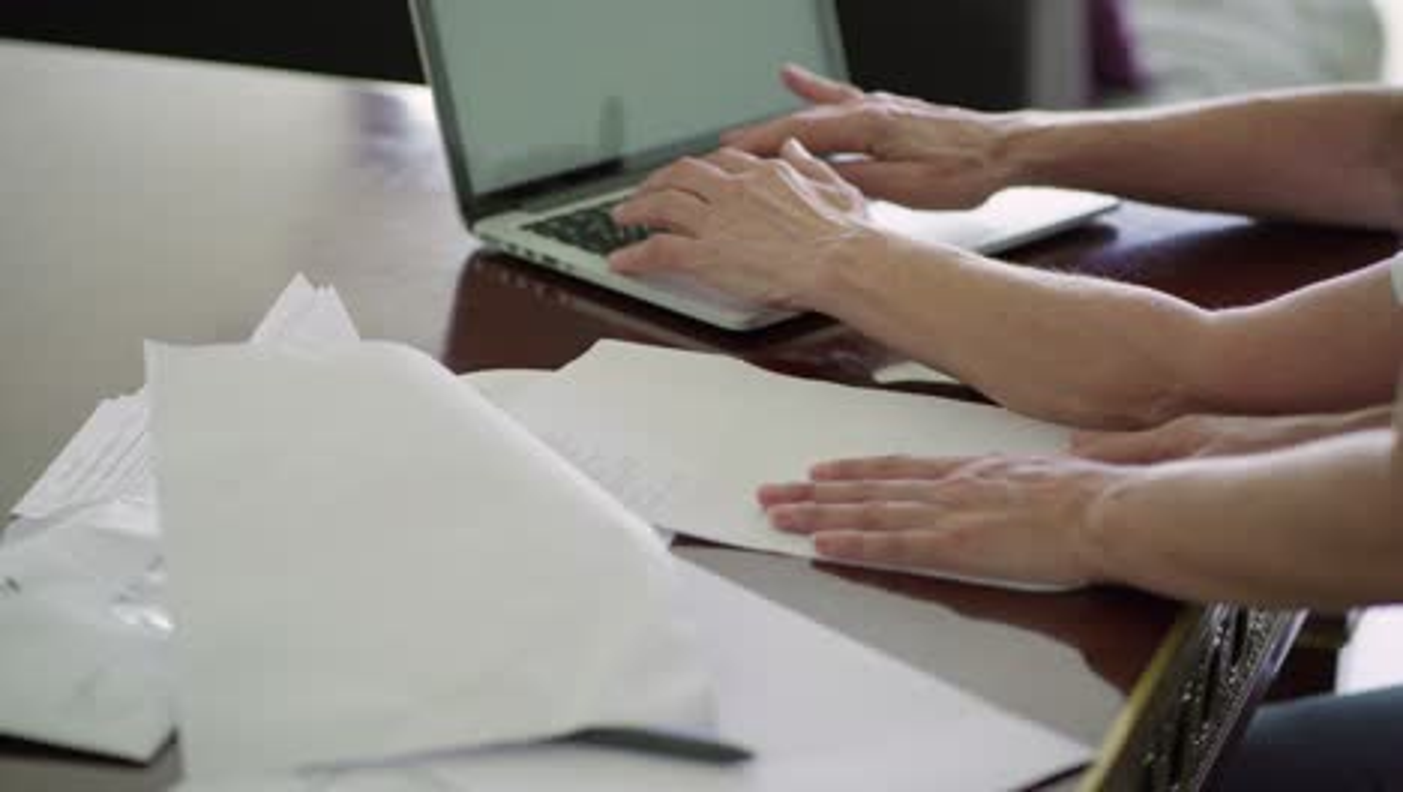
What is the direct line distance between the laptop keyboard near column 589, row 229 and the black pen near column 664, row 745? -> As the crow flies, the laptop keyboard near column 589, row 229 to the black pen near column 664, row 745 is 0.55 m.
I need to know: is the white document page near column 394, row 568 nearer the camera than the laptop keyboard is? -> Yes.
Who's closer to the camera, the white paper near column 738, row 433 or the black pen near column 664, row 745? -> Of the black pen near column 664, row 745 and the white paper near column 738, row 433, the one nearer the lens is the black pen.
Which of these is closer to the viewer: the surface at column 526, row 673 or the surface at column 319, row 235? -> Of the surface at column 526, row 673 and the surface at column 319, row 235, nearest the camera position is the surface at column 526, row 673.
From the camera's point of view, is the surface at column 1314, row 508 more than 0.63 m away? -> Yes.
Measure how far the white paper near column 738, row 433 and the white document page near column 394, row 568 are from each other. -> The distance of the white paper near column 738, row 433 from the white document page near column 394, row 568 is about 0.25 m.
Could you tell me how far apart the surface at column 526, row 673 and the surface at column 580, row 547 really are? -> A string stretched from the surface at column 526, row 673 to the surface at column 580, row 547 would measure 0.08 m.
